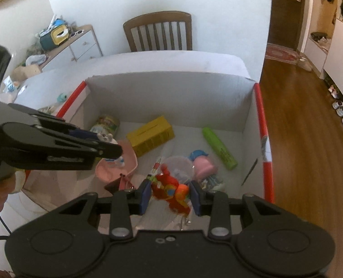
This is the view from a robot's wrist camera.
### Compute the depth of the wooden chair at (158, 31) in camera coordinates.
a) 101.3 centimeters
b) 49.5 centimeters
a

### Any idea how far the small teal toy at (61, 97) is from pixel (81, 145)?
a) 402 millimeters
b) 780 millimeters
a

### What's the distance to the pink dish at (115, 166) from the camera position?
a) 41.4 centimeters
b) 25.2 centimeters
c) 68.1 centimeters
b

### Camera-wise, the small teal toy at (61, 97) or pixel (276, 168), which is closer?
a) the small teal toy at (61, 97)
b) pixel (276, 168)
a

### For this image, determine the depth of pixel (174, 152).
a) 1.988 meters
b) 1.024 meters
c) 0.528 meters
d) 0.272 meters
d

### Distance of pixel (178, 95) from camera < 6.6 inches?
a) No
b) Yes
a

